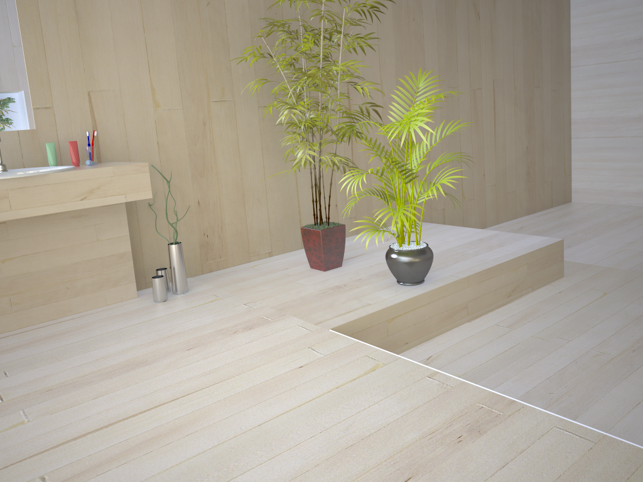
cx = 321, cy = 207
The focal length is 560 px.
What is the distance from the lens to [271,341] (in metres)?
2.38

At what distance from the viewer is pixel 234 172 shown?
3.65m

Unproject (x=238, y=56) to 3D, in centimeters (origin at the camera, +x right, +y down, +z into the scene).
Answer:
(-54, -98, 360)

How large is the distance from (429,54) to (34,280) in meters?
3.52

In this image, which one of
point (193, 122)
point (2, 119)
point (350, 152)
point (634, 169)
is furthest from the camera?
point (634, 169)

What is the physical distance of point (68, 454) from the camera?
164 cm

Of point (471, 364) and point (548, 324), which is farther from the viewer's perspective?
point (548, 324)

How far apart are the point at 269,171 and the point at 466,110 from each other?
2.25m

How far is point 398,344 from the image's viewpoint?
2.76 m

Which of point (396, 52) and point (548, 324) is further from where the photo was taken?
point (396, 52)

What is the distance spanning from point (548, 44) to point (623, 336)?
4.10m

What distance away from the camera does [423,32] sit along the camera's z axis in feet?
15.4

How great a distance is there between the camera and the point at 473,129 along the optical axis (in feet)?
17.2

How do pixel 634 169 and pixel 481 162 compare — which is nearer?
pixel 481 162

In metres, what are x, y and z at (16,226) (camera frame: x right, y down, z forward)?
(-1.50, 0.09, 2.74)

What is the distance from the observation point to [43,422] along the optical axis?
1842 millimetres

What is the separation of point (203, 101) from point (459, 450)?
261 centimetres

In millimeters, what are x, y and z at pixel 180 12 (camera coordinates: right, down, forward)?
(-845, -1168, 3332)

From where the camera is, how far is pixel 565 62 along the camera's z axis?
6223 mm

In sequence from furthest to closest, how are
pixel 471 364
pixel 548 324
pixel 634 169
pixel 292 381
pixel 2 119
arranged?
pixel 634 169
pixel 548 324
pixel 2 119
pixel 471 364
pixel 292 381

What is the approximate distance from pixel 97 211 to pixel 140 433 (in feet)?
5.14

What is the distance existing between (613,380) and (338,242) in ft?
5.36

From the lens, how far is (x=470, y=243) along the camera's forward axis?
3821mm
